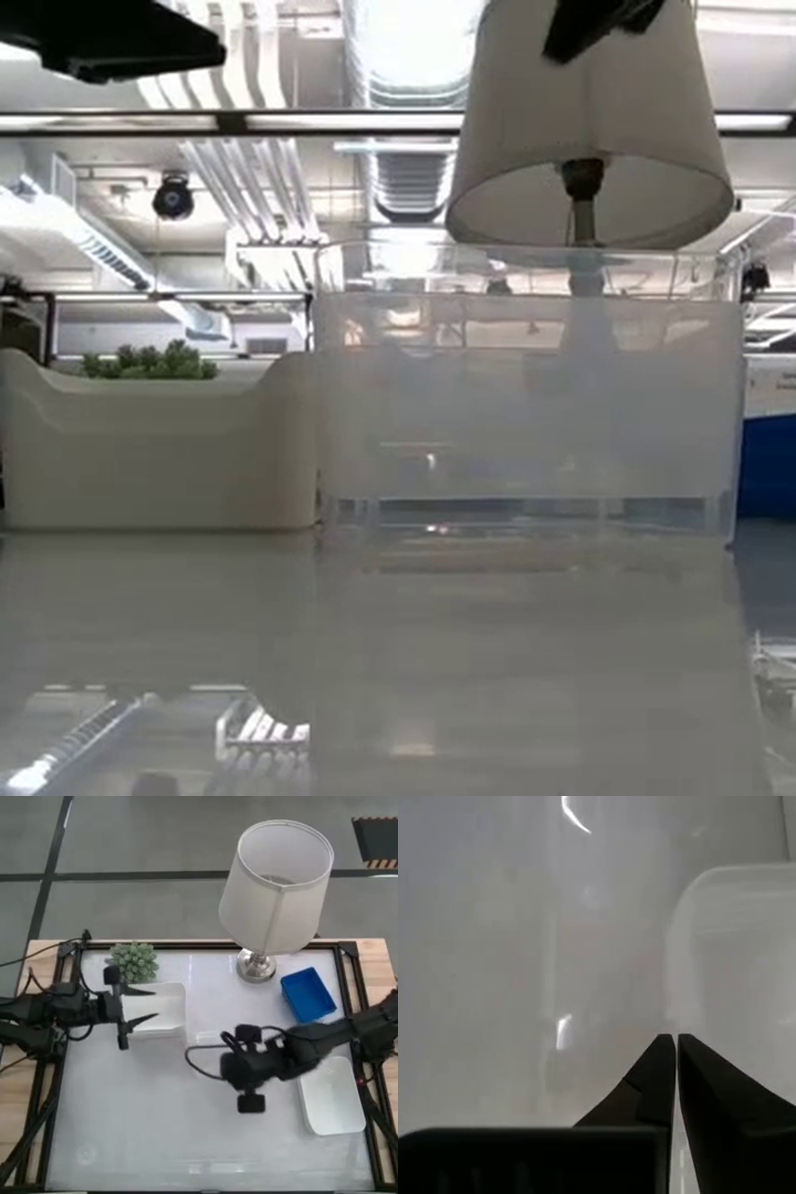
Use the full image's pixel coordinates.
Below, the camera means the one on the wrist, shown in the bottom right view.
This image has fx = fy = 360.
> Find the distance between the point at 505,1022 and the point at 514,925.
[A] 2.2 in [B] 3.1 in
B
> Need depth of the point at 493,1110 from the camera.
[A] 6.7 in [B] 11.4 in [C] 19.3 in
B
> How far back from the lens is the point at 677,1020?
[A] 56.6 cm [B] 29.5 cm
B
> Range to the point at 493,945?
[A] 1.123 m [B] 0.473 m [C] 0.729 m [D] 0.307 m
D
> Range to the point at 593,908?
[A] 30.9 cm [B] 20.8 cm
A
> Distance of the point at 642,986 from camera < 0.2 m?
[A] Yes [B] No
B
